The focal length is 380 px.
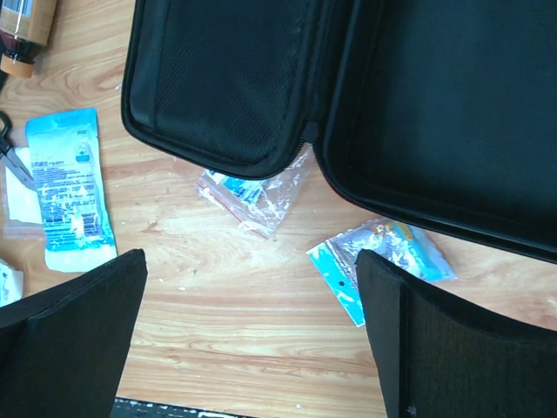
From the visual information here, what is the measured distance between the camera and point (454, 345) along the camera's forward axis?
0.073 meters

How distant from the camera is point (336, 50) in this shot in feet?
0.749

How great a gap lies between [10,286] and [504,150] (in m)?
0.537

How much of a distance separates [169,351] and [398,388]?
35.6cm

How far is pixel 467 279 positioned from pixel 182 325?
27.8cm

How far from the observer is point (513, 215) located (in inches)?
10.87

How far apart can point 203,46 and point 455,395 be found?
11.08 inches

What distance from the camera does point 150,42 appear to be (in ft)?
1.088

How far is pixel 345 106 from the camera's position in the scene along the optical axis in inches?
10.33

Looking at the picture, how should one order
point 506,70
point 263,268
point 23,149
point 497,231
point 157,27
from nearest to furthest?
point 497,231 < point 506,70 < point 157,27 < point 263,268 < point 23,149

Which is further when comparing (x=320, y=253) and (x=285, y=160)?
(x=320, y=253)

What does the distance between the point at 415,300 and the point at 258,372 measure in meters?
0.320

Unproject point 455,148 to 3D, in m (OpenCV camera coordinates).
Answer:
(0.133, -0.045, 0.284)

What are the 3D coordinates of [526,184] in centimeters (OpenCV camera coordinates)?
(17.7, -1.8, 27.1)

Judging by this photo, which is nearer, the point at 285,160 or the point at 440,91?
the point at 285,160

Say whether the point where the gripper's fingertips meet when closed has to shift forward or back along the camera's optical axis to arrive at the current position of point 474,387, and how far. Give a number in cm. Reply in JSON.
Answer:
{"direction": "back", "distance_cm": 8.3}

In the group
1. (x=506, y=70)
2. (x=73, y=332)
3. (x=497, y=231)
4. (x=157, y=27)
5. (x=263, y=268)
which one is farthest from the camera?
(x=263, y=268)

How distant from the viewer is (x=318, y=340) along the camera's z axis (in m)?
0.349

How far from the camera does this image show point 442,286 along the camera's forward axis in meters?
0.309

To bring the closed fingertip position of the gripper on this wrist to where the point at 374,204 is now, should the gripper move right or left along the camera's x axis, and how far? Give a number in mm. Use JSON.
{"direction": "right", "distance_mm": 71}

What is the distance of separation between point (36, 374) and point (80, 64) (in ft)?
1.305

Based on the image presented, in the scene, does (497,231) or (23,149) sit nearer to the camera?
(497,231)

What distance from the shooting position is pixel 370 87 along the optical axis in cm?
29.6

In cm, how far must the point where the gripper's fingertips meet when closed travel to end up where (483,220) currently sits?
17.9

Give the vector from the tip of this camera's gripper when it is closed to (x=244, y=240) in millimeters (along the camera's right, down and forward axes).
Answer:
(-21, 12, 209)

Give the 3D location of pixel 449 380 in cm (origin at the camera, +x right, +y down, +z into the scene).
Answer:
(3.4, 3.4, 7.5)

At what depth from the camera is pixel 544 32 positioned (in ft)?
0.842
